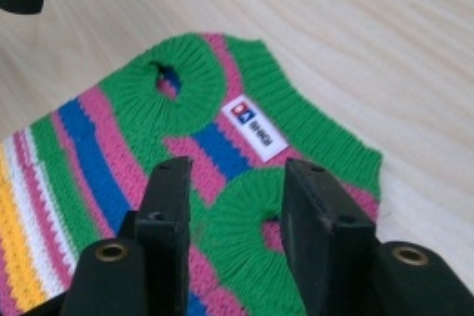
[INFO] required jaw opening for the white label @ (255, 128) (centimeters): 1.5
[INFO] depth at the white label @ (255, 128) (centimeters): 19.8
